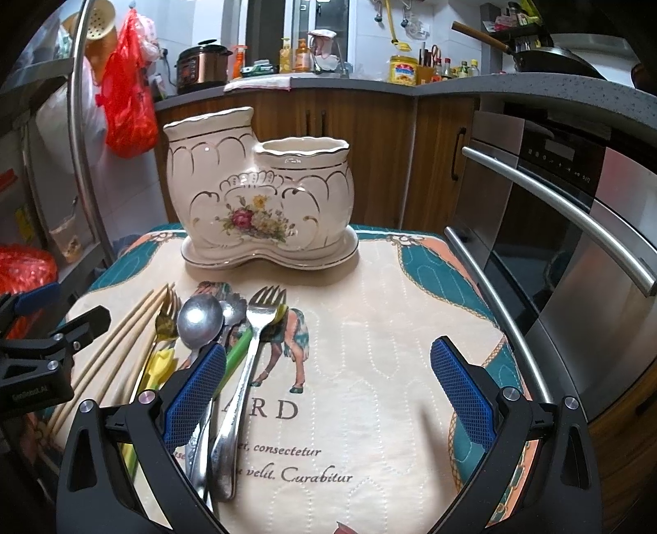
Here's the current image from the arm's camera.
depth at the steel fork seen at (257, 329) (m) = 0.17
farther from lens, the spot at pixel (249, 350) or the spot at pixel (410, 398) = spot at pixel (249, 350)
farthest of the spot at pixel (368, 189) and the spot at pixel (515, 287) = spot at pixel (368, 189)
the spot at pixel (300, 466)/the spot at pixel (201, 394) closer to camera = spot at pixel (201, 394)
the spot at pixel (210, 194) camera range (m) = 0.18
